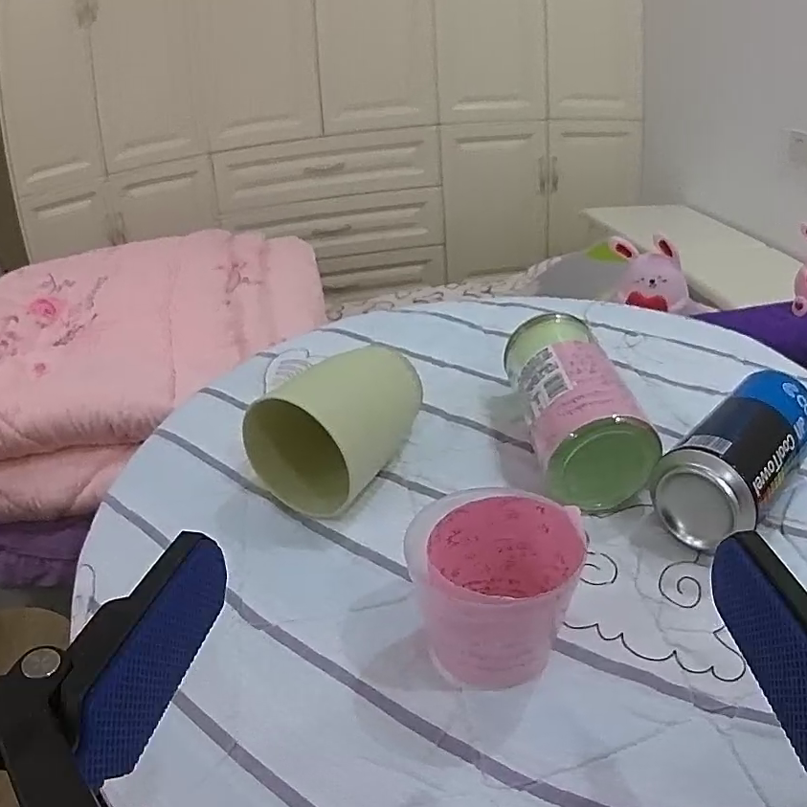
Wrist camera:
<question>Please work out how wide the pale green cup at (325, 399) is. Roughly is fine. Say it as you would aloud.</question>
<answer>Seven centimetres.</answer>
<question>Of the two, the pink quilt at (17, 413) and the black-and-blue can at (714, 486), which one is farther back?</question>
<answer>The pink quilt.</answer>
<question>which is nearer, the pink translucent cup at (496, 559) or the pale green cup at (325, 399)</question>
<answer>The pink translucent cup.</answer>
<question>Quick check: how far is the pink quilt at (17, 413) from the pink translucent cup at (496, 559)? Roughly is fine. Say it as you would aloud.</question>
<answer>Eighty-two centimetres.</answer>
